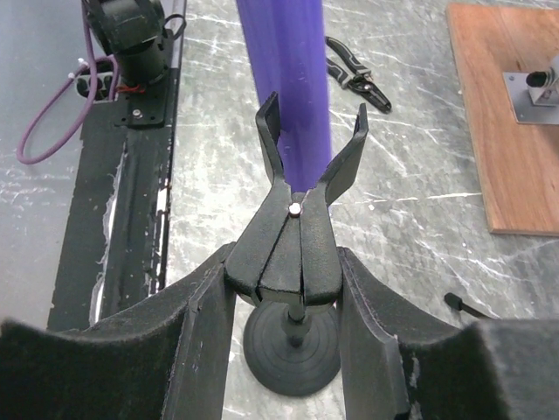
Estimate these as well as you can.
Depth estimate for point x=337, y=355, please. 39 cm
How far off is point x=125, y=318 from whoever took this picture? 8 cm
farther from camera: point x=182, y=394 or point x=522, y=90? point x=522, y=90
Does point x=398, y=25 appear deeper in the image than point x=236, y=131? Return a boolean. true
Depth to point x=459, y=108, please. 55 cm
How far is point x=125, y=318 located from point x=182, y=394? 2 cm
